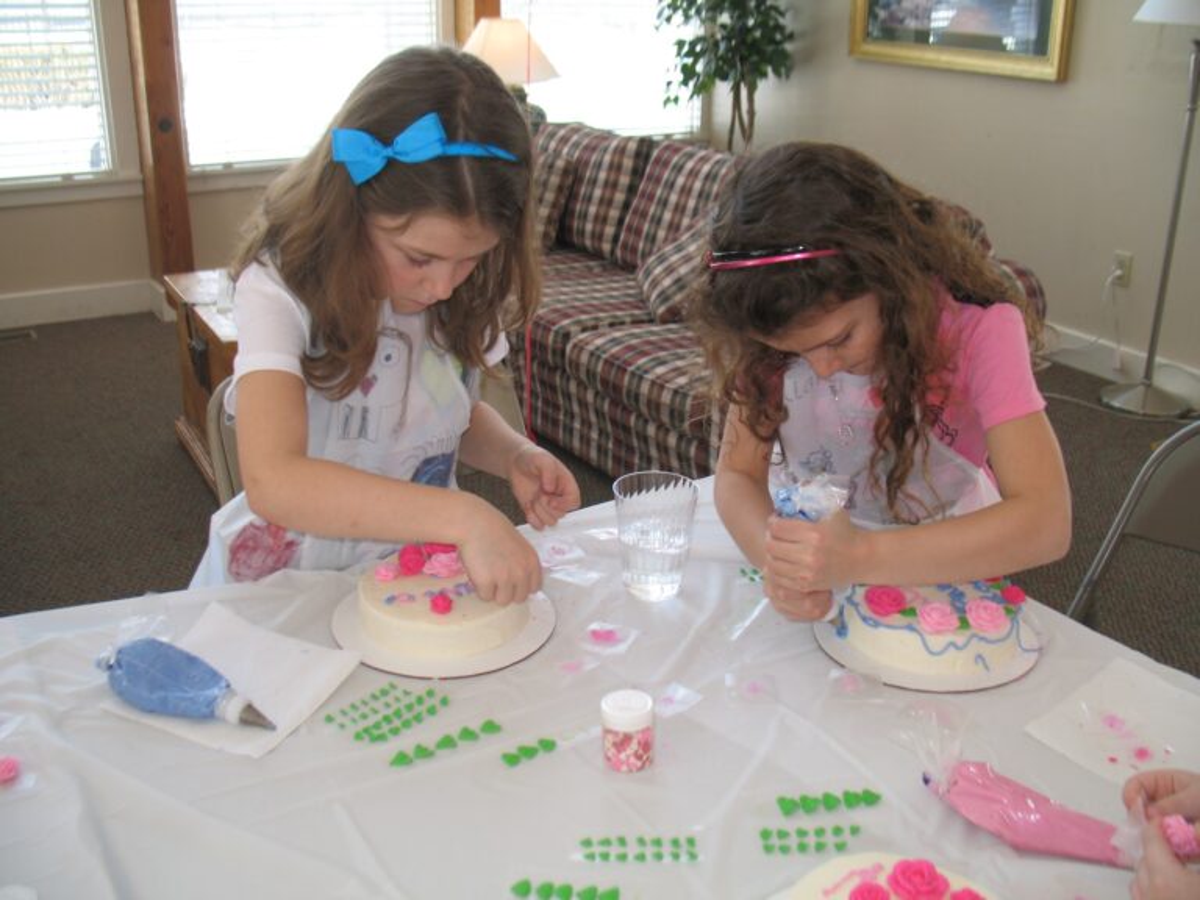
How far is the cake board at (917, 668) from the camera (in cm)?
116.4
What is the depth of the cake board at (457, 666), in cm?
118.7
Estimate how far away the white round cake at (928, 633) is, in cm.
117.9
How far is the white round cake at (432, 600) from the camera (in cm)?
119.7
